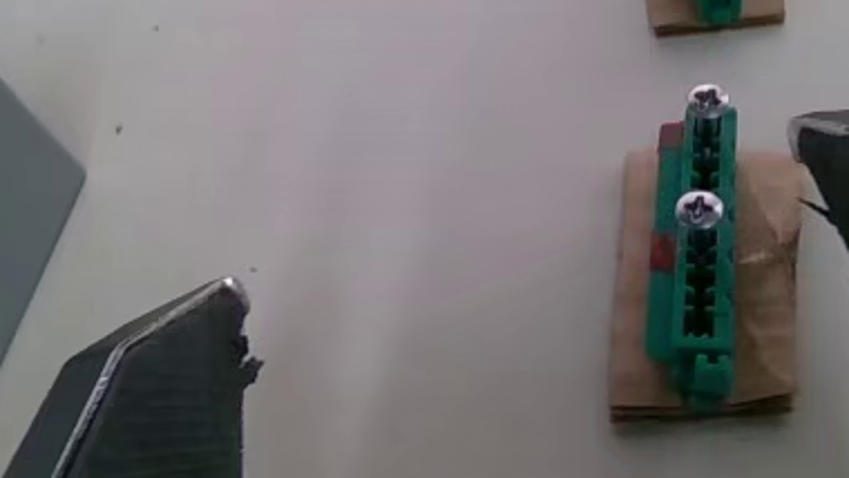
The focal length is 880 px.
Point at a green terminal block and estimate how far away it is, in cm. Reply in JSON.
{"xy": [695, 204], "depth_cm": 12.6}
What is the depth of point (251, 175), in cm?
17.0
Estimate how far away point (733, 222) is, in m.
0.135
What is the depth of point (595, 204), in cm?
14.4
